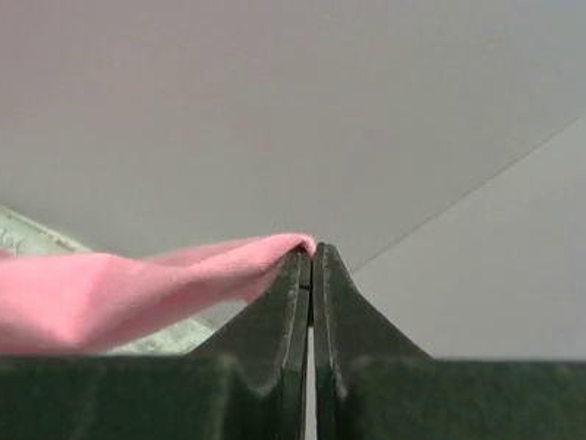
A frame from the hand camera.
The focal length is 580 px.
How distant is pixel (388, 247) from pixel (371, 88)?
A: 4in
B: 8in
Answer: B: 8in
Would you say pixel (331, 239) or pixel (560, 131) is farther from the camera?
A: pixel (331, 239)
B: pixel (560, 131)
Answer: A: pixel (331, 239)
Checking: how far is pixel (331, 239) from pixel (443, 85)?
A: 9in
B: 4in
C: 3in
D: 6in
Answer: A: 9in
Would pixel (257, 216) be more than 10in from the camera in this shot?
A: Yes
B: No
Answer: A: Yes
Would you say pixel (371, 88) or pixel (388, 247) is farther from the camera?
A: pixel (371, 88)
B: pixel (388, 247)
Answer: B: pixel (388, 247)
Measure pixel (257, 216) to pixel (308, 56), straight line.
A: 39in
B: 18in
C: 8in
Answer: C: 8in
Along the viewing direction, how far away is pixel (443, 85)?
A: 78in
B: 20in
C: 39in
Answer: B: 20in
What distance separates pixel (308, 56) from the camera?
A: 35in
B: 63in
C: 20in
Answer: C: 20in
